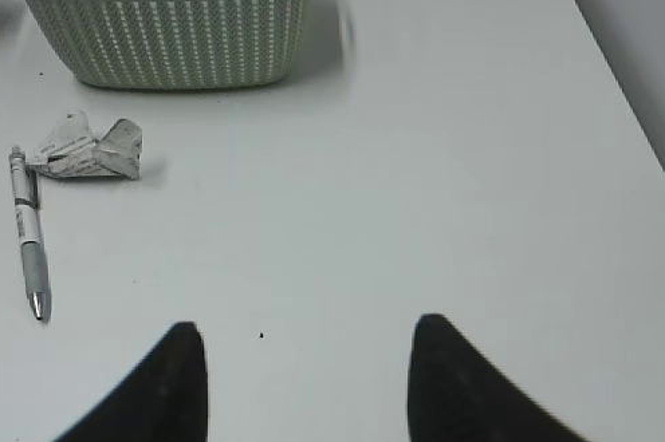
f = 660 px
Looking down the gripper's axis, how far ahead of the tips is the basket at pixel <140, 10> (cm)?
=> Looks like 35.7 cm.
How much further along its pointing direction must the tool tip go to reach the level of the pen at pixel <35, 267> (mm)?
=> Approximately 255 mm.
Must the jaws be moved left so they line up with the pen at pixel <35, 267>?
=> yes
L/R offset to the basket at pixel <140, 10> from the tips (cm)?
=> Just about 10.4 cm left.
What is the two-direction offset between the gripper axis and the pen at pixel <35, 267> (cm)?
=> You'd move 16.0 cm left and 11.1 cm down.
